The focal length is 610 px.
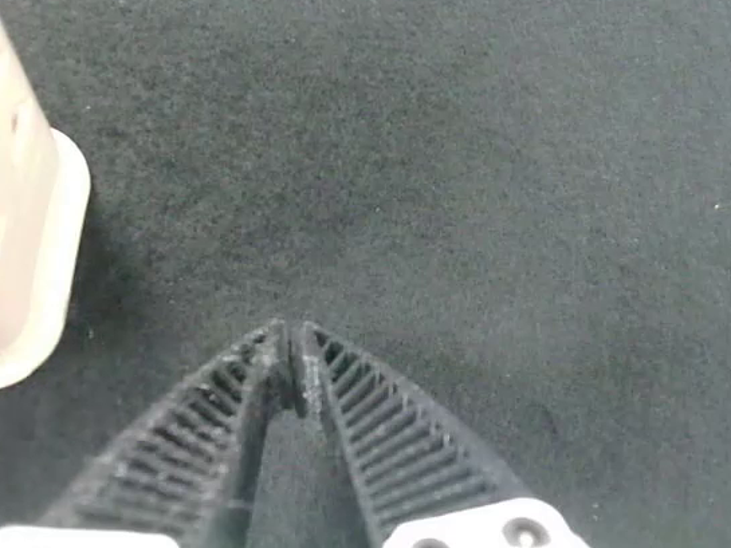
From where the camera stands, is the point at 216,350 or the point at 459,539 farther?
the point at 216,350

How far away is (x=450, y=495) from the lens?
8.8 cm

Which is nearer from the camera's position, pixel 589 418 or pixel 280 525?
pixel 280 525

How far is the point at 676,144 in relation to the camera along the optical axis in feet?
0.680

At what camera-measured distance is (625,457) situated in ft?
0.566

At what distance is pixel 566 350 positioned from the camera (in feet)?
0.583

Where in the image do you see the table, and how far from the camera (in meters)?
[522, 109], 0.198 meters

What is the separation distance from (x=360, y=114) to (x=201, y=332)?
81 millimetres

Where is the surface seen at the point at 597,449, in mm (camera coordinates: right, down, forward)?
(63, 48, 171)

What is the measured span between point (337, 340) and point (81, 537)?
0.198 ft

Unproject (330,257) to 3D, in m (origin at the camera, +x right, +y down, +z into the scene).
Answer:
(-0.010, -0.005, 0.170)

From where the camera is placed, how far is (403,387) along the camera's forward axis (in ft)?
0.357

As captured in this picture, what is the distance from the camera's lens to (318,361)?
12.0cm

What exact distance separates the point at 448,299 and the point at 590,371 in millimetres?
45

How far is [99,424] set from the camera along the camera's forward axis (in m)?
0.146

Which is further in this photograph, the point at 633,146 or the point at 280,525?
the point at 633,146

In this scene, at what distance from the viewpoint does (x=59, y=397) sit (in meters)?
0.146

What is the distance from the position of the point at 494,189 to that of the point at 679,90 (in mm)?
83
